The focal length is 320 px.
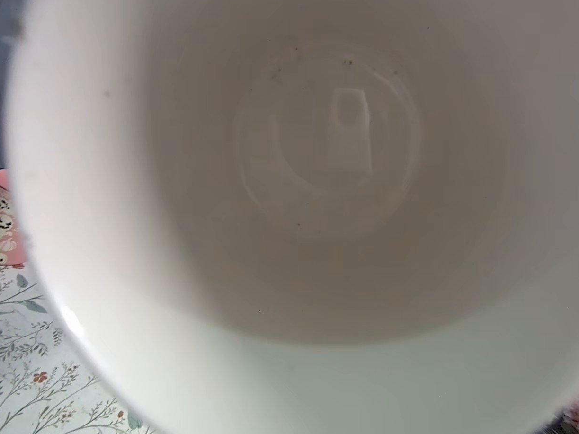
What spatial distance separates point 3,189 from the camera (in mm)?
441

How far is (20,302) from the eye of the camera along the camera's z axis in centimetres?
45.1

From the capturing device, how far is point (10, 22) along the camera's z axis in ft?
1.618

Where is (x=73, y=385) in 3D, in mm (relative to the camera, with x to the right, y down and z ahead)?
(-268, 194, 401)

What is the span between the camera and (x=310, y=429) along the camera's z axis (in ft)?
0.191

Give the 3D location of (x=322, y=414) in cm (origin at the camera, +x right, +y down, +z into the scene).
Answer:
(0.6, 3.3, 6.0)

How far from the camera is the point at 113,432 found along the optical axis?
383 millimetres

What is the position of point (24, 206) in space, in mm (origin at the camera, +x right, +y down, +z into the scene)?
(-41, -2, 48)

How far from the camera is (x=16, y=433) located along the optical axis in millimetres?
332

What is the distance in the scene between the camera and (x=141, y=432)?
1.313ft

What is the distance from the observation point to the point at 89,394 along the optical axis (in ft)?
1.317

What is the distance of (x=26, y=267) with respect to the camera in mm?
505
